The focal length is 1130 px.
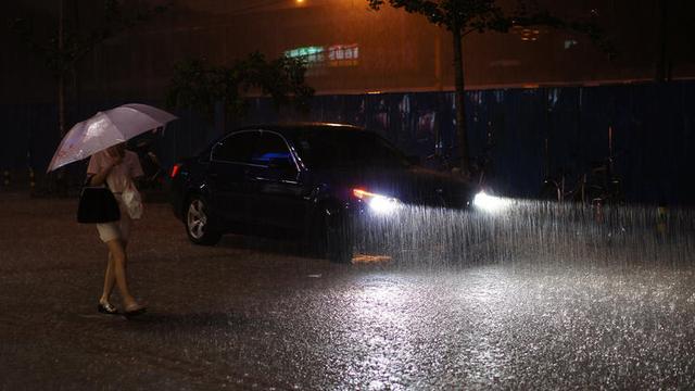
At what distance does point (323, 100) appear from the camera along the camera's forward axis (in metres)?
26.3

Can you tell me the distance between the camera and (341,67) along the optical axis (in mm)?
42062

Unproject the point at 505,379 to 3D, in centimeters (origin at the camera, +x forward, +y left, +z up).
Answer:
(720, -101, -117)

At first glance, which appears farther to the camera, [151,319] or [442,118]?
[442,118]

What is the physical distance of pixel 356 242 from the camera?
517 inches

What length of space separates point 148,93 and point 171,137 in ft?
60.4

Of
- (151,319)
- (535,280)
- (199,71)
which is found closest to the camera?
(151,319)

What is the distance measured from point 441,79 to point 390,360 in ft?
104

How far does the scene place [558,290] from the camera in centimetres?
1099

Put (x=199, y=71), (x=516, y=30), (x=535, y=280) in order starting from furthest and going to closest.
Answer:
(x=516, y=30), (x=199, y=71), (x=535, y=280)

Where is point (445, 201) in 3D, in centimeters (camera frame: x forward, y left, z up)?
(1333, -116, -7)

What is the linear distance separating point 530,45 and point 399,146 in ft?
44.2

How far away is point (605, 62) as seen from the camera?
34.9 m

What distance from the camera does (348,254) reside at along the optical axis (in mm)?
13297

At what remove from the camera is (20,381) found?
24.0 ft

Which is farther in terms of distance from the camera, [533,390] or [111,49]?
[111,49]

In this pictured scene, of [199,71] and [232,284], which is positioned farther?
[199,71]

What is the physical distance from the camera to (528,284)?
11.5 meters

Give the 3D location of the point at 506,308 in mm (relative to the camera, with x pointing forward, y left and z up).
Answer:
(9953, -1401, -999)

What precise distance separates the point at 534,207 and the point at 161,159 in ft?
44.0

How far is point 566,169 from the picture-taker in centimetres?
1939

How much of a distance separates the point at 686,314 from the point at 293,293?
3.69 metres

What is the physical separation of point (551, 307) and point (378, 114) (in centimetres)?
1536
